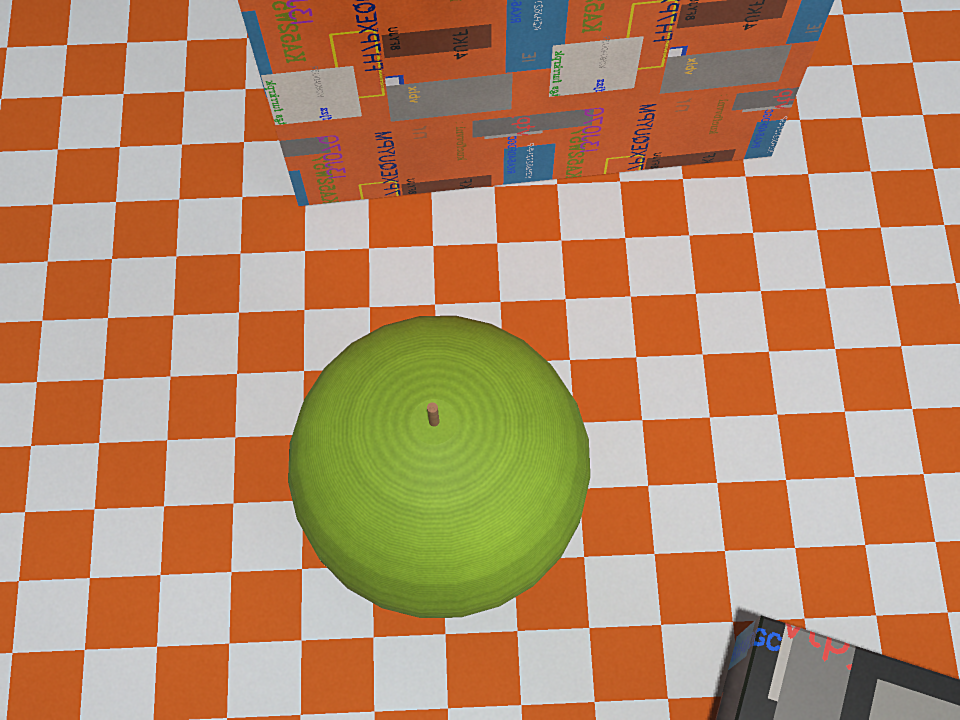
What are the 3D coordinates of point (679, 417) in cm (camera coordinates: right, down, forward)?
(5.9, 1.7, 37.8)

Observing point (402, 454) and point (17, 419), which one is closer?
point (402, 454)

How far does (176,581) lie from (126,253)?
0.349ft

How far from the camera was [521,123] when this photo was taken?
0.37 metres

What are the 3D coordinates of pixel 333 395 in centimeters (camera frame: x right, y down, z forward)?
(-3.6, 0.9, 31.3)

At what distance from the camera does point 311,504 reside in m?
0.31

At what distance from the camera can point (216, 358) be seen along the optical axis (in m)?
0.39

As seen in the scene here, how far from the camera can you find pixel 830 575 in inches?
14.21

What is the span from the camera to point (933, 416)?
37.8cm

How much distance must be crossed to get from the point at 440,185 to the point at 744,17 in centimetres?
11.1

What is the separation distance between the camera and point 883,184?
406 millimetres

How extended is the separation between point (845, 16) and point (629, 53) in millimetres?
122

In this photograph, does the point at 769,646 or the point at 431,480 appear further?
the point at 769,646

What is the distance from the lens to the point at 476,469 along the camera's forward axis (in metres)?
0.30

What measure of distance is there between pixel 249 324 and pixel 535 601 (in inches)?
4.76

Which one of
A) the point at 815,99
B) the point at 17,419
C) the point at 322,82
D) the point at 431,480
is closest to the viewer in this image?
the point at 431,480

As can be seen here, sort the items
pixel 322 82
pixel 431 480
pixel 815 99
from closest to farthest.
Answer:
1. pixel 431 480
2. pixel 322 82
3. pixel 815 99

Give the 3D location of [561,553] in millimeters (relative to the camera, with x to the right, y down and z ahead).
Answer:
(21, 49, 326)

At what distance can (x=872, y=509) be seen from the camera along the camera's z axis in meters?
0.37

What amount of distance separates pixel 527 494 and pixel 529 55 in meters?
0.12

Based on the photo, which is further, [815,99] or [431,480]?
[815,99]

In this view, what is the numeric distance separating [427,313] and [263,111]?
0.298 feet

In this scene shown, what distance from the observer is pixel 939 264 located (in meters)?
0.40
